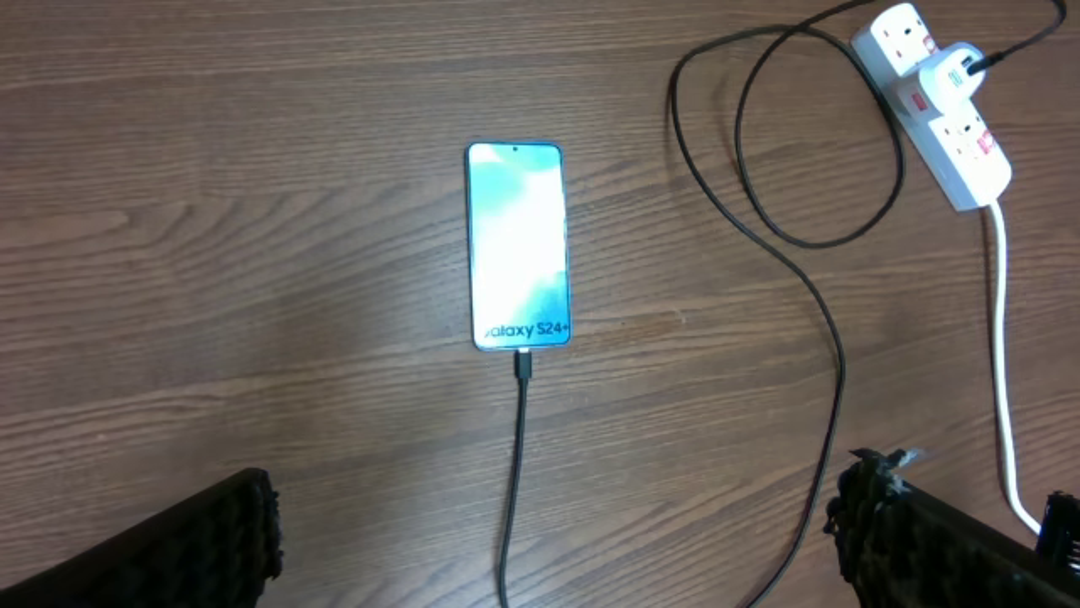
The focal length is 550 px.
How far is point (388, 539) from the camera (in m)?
0.40
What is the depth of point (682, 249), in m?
0.46
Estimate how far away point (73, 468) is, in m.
0.35
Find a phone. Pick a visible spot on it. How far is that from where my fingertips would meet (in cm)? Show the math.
Where the fingertips would meet: pixel (535, 499), depth ~ 9.5 cm
Phone: pixel (518, 245), depth ~ 42.1 cm
Ahead = object depth - fingertip depth = 42.1 - 9.5 = 32.6 cm
Right of the fingertips ~ -1.6 cm
Down from the fingertips ~ -7.9 cm
Total distance = sqrt(ahead**2 + right**2 + down**2) = sqrt(32.6**2 + (-1.6)**2 + (-7.9)**2) = 33.6 cm
